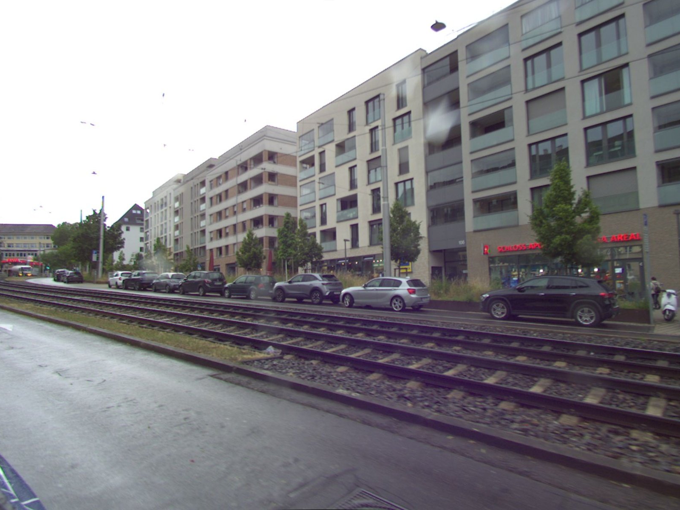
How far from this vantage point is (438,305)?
63.7ft

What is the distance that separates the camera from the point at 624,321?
15146mm

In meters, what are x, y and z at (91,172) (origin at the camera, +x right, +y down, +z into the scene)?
(-21.19, -6.81, 35.64)

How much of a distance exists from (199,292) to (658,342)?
23990 mm

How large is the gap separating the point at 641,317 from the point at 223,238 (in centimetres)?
5972

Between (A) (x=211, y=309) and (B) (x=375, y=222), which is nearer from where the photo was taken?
(A) (x=211, y=309)

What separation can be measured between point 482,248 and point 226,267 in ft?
149

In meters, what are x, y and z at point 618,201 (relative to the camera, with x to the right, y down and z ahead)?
(15.65, -2.94, 24.16)

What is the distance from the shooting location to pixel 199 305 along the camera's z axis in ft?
61.6

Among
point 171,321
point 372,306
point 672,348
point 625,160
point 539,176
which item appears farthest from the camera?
point 539,176

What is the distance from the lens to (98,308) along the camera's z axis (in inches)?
674

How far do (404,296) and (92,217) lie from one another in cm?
5802

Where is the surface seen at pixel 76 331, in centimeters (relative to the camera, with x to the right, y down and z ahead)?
(-593, 168, 942)

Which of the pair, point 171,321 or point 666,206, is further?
point 666,206

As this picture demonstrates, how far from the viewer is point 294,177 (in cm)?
5968

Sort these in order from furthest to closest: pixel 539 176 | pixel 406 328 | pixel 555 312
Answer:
pixel 539 176 → pixel 555 312 → pixel 406 328

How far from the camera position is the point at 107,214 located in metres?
55.5

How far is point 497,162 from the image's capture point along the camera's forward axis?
105 ft

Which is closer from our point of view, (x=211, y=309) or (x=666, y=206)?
(x=211, y=309)

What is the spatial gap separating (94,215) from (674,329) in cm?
5959

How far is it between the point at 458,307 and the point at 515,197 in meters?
15.4

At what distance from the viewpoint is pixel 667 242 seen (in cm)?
2222

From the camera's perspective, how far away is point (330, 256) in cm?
4467
